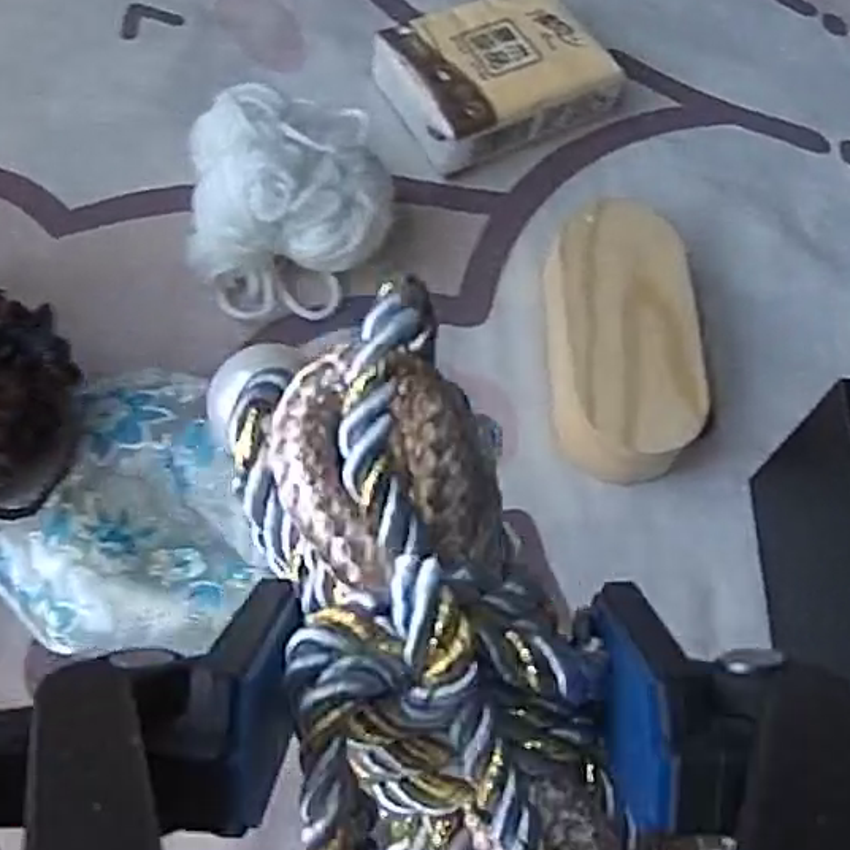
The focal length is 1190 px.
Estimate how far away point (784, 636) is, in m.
0.33
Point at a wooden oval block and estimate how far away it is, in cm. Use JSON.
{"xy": [625, 351], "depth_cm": 36.2}
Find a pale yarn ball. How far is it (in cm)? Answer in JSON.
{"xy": [278, 178], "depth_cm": 35.0}
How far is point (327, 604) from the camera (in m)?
0.13
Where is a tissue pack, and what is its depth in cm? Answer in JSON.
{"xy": [498, 72], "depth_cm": 41.0}
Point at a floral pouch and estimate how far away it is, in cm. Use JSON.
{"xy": [135, 525], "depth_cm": 30.7}
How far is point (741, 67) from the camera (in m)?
0.47
